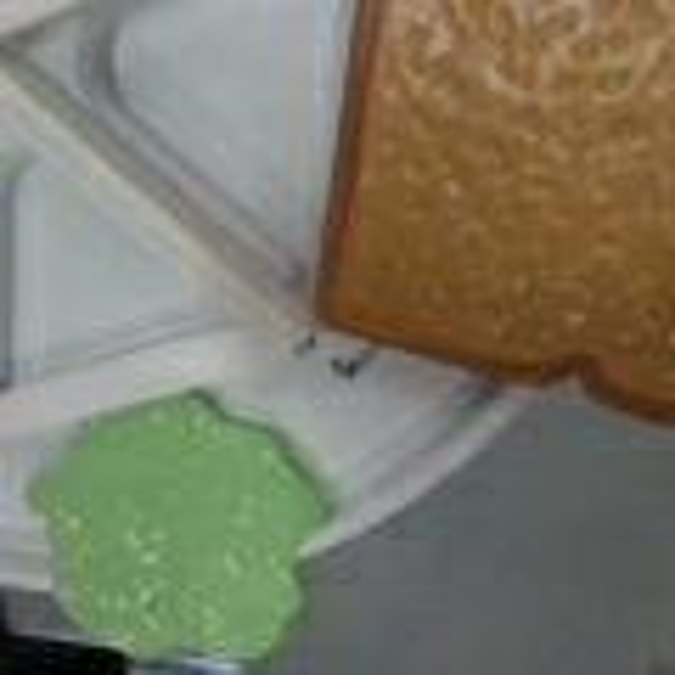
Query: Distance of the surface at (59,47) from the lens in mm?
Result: roughly 164 millimetres
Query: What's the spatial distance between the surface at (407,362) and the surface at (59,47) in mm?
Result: roughly 94 millimetres
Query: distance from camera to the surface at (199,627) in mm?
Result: roughly 213 millimetres
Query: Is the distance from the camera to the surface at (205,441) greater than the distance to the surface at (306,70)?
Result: yes
